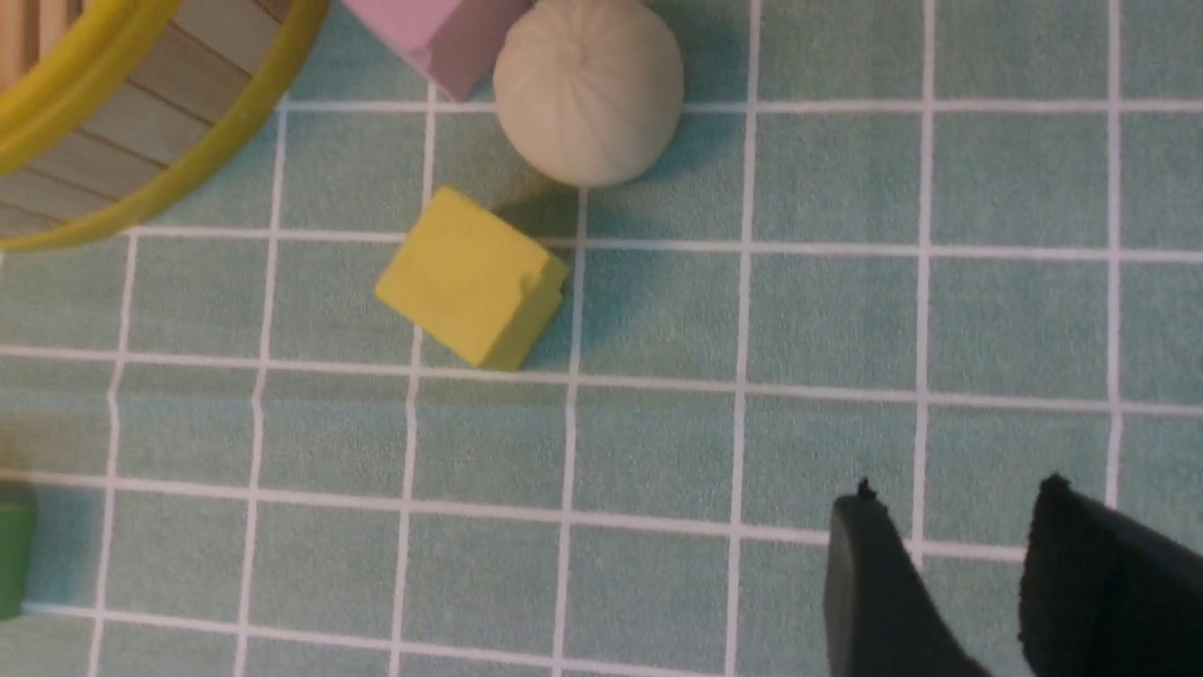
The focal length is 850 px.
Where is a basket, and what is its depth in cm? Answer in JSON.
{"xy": [148, 87], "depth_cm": 23.2}
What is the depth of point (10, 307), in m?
0.283
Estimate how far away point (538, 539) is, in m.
0.249
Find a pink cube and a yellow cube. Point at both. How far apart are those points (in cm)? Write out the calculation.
Pink cube: pixel (445, 34), depth ≈ 23.1 cm
Yellow cube: pixel (474, 278), depth ≈ 22.0 cm
Difference in the image plane ≈ 6.8 cm
Depth difference = 23.1 - 22.0 = 1.1 cm
Straight-line distance = √(difference in the image plane² + depth difference²) = √(6.8² + 1.1²) = 6.9 cm
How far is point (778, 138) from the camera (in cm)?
24.6
